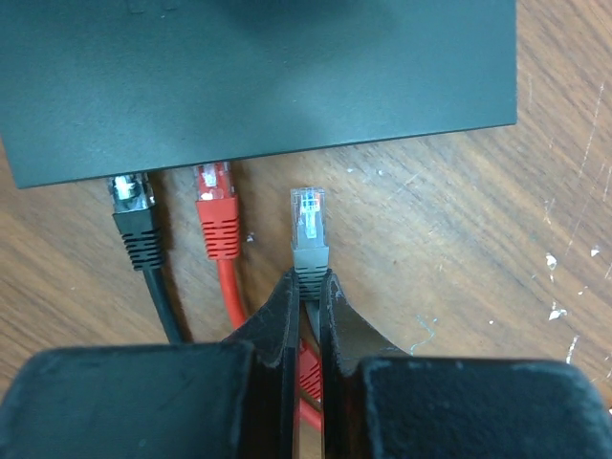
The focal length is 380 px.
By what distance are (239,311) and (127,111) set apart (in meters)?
0.08

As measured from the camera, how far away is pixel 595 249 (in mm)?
160

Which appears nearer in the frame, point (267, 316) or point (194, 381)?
point (194, 381)

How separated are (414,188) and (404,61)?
51mm

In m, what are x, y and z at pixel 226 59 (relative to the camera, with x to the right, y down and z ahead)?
(-0.026, -0.051, 0.109)

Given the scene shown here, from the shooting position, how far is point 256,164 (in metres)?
0.14

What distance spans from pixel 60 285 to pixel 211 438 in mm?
147

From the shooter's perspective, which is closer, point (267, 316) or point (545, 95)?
point (267, 316)

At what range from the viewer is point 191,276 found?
149mm

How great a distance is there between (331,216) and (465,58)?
0.230 ft

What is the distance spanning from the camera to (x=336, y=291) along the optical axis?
123mm

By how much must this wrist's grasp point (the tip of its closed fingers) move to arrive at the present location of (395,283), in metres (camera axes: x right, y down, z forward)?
(0.035, 0.002, 0.007)

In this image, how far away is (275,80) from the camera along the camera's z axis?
0.366 ft

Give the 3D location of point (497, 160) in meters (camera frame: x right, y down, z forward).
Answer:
(0.073, -0.030, 0.148)

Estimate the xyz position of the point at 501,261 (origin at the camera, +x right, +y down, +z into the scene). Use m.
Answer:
(0.079, 0.011, 0.158)

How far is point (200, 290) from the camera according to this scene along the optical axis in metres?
0.15

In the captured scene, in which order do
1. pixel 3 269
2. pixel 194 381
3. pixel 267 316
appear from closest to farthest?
pixel 194 381, pixel 267 316, pixel 3 269

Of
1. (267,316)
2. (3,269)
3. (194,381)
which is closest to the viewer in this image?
(194,381)

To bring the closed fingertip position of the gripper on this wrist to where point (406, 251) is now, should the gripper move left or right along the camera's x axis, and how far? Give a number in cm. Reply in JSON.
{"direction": "right", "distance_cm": 3.9}

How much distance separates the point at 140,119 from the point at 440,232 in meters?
0.12

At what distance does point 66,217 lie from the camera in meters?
0.14

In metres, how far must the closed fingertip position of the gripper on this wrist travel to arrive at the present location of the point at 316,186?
0.04

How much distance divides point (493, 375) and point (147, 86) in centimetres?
11.4

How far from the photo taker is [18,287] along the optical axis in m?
0.14

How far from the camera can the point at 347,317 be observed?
99 mm

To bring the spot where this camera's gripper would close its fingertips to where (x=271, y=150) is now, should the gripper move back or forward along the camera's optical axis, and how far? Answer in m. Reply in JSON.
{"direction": "back", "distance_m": 0.033}

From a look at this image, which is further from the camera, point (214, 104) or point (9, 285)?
point (9, 285)
